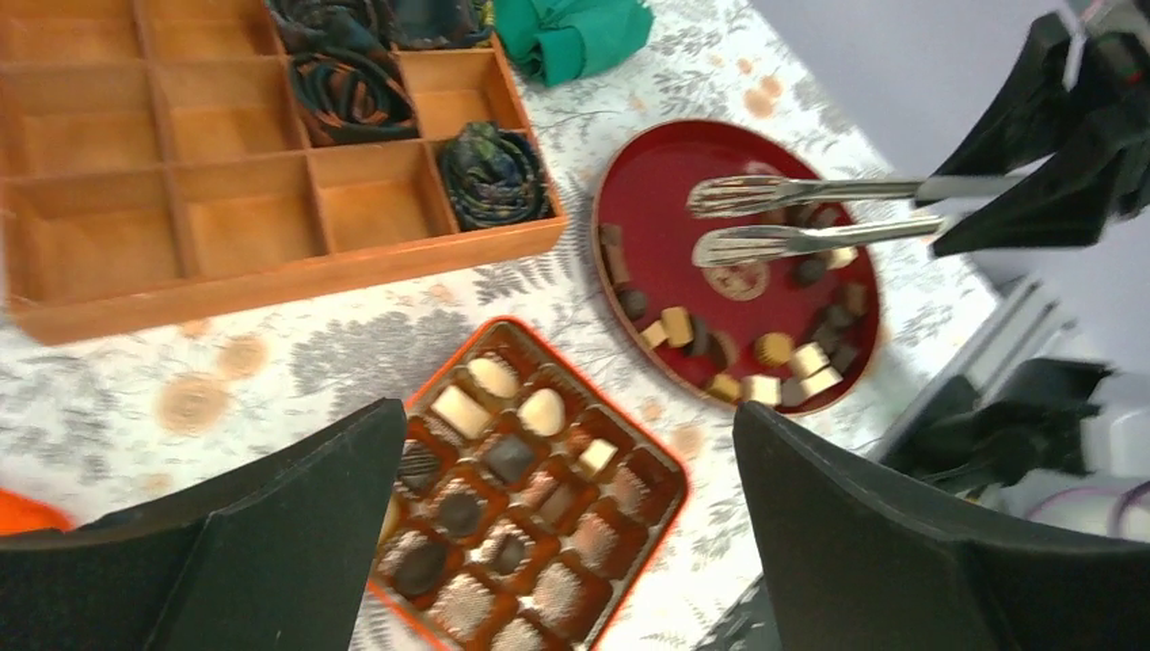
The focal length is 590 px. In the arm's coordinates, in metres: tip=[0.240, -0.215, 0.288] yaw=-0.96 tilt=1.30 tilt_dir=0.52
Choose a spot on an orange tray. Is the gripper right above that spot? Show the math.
Orange tray: at (540, 602)
Where the gripper would land: (444, 513)
Offset right in the picture ≈ 0.069 m
Offset up in the picture ≈ -0.053 m
Picture right, in the arm's axes = (cos(yaw), sin(yaw)) = (cos(-0.96), sin(-0.96)) = (0.574, -0.819)
Picture up, in the arm's axes = (-sin(yaw), cos(yaw)) = (0.819, 0.574)
Move = offset right * picture right + offset up * picture up = 0.069 * (0.574, -0.819) + (-0.053) * (0.819, 0.574) = (-0.004, -0.087) m
Goal = tip + move = (0.240, -0.215) + (-0.004, -0.087) = (0.236, -0.302) m
Distance to move = sqrt((-0.004)^2 + (-0.087)^2) = 0.087 m
Lined up (within 0.02 m)? 0.087 >= 0.02, so no
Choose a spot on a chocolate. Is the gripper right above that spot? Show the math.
Chocolate: at (461, 511)
Where the gripper would land: (444, 513)
Offset right in the picture ≈ 0.011 m
Offset up in the picture ≈ 0.002 m
Picture right, in the arm's axes = (cos(yaw), sin(yaw)) = (cos(-0.96), sin(-0.96)) = (0.574, -0.819)
Picture up, in the arm's axes = (-sin(yaw), cos(yaw)) = (0.819, 0.574)
Move = offset right * picture right + offset up * picture up = 0.011 * (0.574, -0.819) + 0.002 * (0.819, 0.574) = (0.008, -0.008) m
Goal = tip + move = (0.240, -0.215) + (0.008, -0.008) = (0.248, -0.223) m
Distance to move = sqrt(0.008^2 + (-0.008)^2) = 0.011 m
Lined up (within 0.02 m)? 0.011 < 0.02, so yes
